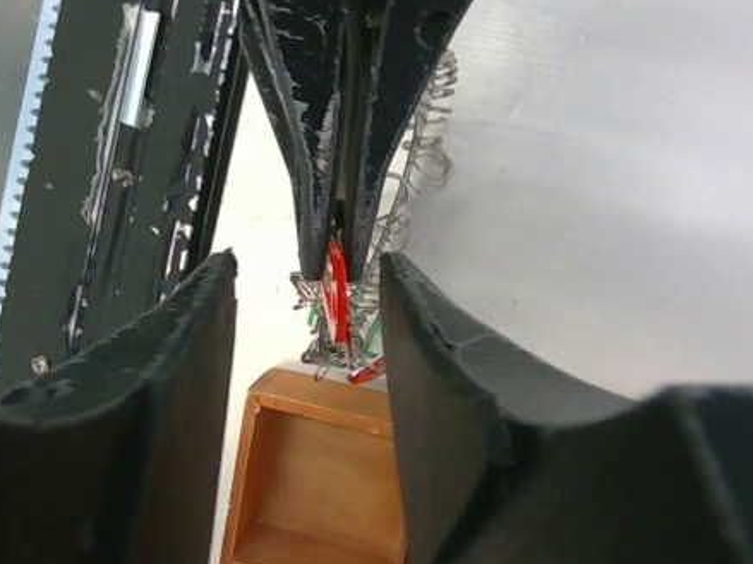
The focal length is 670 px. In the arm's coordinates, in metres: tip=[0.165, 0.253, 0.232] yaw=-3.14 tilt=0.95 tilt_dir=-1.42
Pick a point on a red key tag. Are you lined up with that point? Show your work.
Red key tag: at (335, 282)
Going straight down, the gripper lands at: (327, 258)
Gap right in the image ~ 0.003 m
Gap up in the image ~ -0.006 m
Image right, in the arm's axes = (cos(yaw), sin(yaw)) = (cos(-3.14), sin(-3.14)) = (-1.000, -0.002)
Image up, in the arm's axes = (-sin(yaw), cos(yaw)) = (0.002, -1.000)
Move = gap right * image right + gap up * image up = 0.003 * (-1.000, -0.002) + (-0.006) * (0.002, -1.000) = (-0.003, 0.006) m
New position = tip + move = (0.165, 0.253) + (-0.003, 0.006) = (0.162, 0.259) m
Length of the move = sqrt((-0.003)**2 + 0.006**2) = 0.007 m
Lined up (within 0.02 m)? 0.007 < 0.02, so yes
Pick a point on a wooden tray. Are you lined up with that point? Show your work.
Wooden tray: at (314, 528)
Going straight down, the gripper lands at: (327, 258)
Gap right in the image ~ -0.041 m
Gap up in the image ~ -0.162 m
Image right, in the arm's axes = (cos(yaw), sin(yaw)) = (cos(-3.14), sin(-3.14)) = (-1.000, -0.002)
Image up, in the arm's axes = (-sin(yaw), cos(yaw)) = (0.002, -1.000)
Move = gap right * image right + gap up * image up = -0.041 * (-1.000, -0.002) + (-0.162) * (0.002, -1.000) = (0.041, 0.162) m
New position = tip + move = (0.165, 0.253) + (0.041, 0.162) = (0.206, 0.415) m
Length of the move = sqrt(0.041**2 + 0.162**2) = 0.167 m
Lined up (within 0.02 m)? 0.167 >= 0.02, so no
